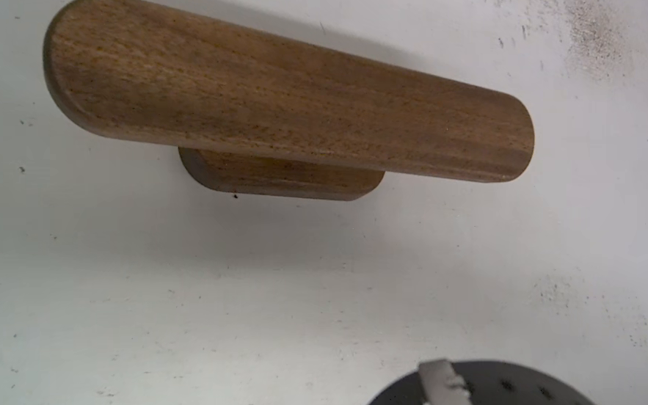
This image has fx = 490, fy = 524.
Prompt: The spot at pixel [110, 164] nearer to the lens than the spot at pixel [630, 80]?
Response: yes

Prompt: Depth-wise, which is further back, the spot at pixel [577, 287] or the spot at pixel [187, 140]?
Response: the spot at pixel [577, 287]

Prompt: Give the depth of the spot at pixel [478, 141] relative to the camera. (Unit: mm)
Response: 272 millimetres

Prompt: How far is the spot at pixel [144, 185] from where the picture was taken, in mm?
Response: 264 millimetres

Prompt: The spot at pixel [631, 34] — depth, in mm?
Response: 567 millimetres

